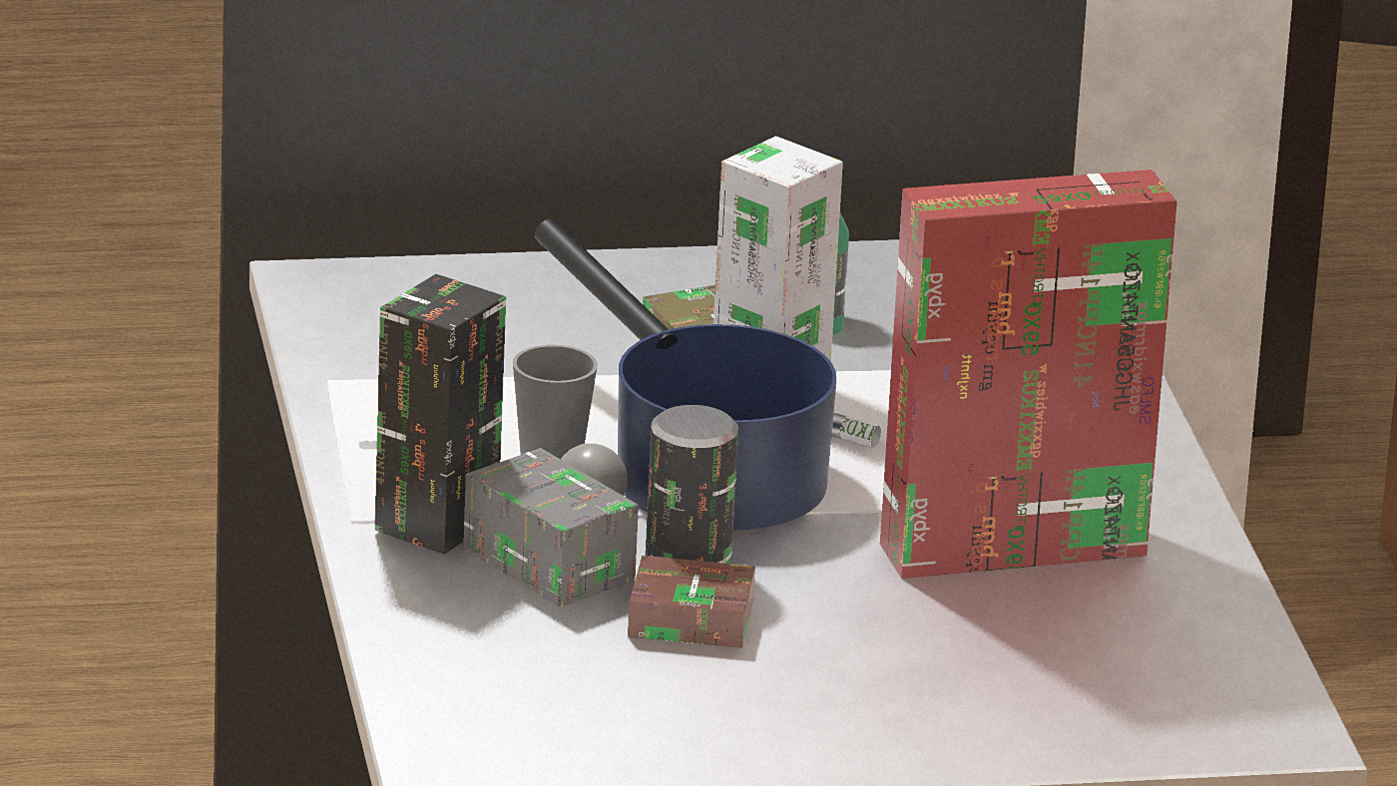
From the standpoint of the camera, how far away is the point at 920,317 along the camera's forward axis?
4.875 meters

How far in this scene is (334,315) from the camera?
534.0 cm

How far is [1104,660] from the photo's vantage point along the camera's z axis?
4874mm

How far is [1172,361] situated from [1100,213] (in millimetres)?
1393

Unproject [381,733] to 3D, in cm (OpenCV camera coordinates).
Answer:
(-23.0, 24.7, 472.8)

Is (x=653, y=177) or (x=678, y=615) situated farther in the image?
(x=653, y=177)

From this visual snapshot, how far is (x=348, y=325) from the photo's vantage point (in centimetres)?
532.4

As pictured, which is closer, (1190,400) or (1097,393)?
(1097,393)

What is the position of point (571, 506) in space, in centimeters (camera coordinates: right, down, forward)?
(-9.6, 8.5, 491.7)

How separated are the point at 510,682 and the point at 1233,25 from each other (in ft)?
5.102

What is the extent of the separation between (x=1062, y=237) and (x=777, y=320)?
363 mm

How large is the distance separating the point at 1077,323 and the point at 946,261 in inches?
4.86

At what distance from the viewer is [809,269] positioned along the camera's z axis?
517.4 cm

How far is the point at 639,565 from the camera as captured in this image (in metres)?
4.976

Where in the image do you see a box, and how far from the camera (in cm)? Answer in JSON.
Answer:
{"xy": [779, 241], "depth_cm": 513.9}

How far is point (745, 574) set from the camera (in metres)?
4.906

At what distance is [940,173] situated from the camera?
562.8 centimetres

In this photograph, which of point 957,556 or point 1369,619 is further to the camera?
point 1369,619
